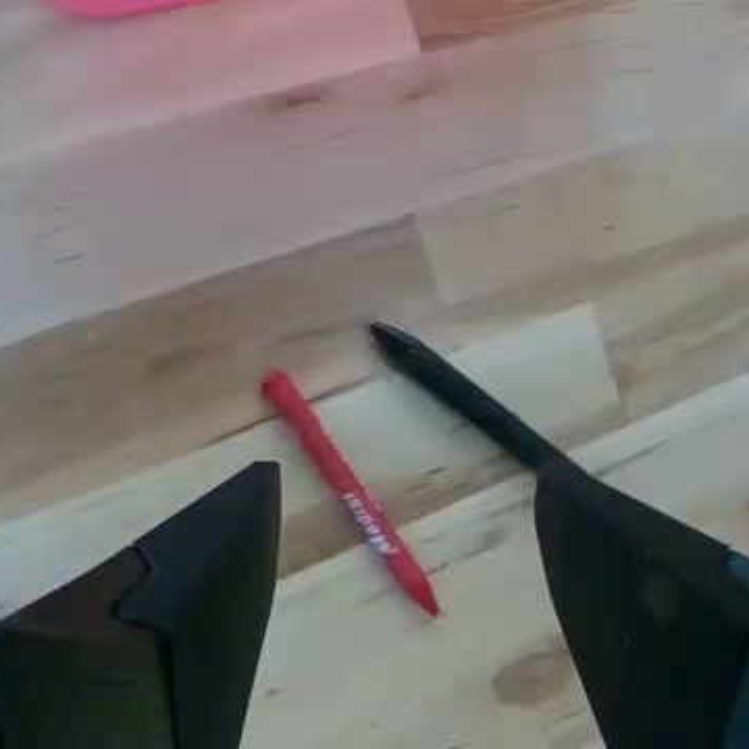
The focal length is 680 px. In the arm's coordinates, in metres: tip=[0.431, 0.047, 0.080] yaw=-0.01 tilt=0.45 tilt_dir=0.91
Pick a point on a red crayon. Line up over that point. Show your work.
Red crayon: at (281, 394)
Where the gripper would land: (311, 448)
Offset right in the picture ≈ -0.009 m
Offset up in the picture ≈ 0.016 m
Picture right, in the arm's axes = (cos(yaw), sin(yaw)) = (cos(-0.01), sin(-0.01)) = (1.000, -0.010)
Picture up, in the arm's axes = (-sin(yaw), cos(yaw)) = (0.010, 1.000)
Move = offset right × picture right + offset up × picture up = -0.009 × (1.000, -0.010) + 0.016 × (0.010, 1.000) = (-0.009, 0.016) m
Goal = tip + move = (0.431, 0.047) + (-0.009, 0.016) = (0.422, 0.063) m
Length of the move = √((-0.009)² + 0.016²) = 0.018 m
Lined up already (within 0.02 m)? 0.018 < 0.02, so yes
